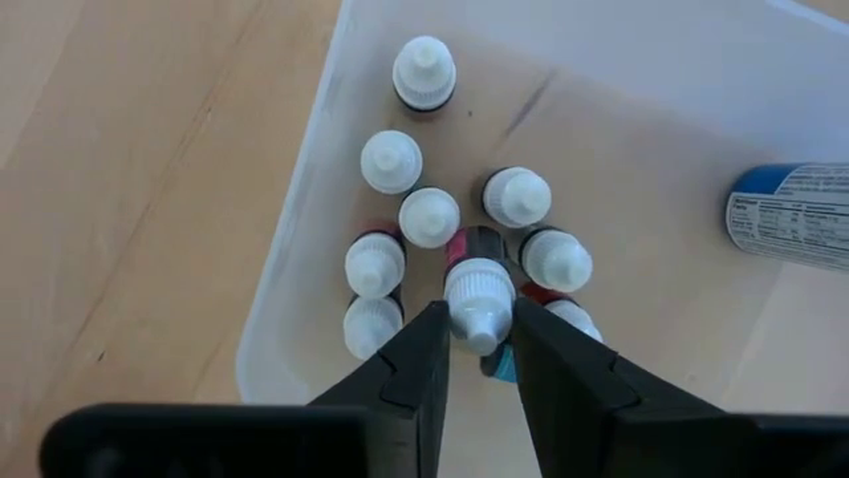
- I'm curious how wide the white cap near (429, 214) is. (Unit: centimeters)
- 1.7 centimeters
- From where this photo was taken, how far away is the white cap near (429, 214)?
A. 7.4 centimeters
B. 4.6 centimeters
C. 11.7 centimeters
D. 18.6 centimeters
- C. 11.7 centimeters
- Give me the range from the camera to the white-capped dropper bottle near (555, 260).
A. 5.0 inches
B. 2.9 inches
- A. 5.0 inches
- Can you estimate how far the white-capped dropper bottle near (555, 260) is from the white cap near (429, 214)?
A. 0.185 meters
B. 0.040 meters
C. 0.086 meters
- B. 0.040 meters
